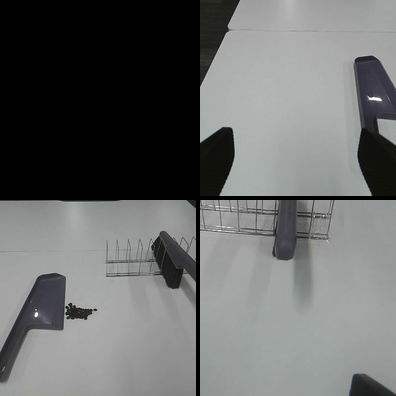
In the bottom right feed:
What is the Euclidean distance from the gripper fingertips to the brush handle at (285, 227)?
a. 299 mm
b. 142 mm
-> a
